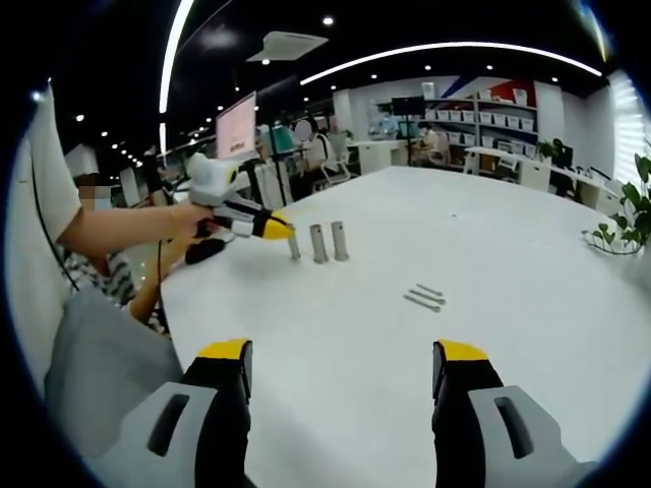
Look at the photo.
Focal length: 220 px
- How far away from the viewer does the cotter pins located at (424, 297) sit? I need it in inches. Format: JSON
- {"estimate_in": 10.2}
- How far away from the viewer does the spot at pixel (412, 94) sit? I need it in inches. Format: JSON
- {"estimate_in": 169.7}
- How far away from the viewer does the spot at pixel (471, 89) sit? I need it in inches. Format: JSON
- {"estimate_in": 133.2}
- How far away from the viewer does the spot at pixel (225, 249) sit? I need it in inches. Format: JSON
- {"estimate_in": 18.2}
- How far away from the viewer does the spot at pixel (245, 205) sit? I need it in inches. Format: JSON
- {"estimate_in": 13.0}
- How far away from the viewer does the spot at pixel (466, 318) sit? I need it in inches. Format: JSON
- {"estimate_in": 8.4}
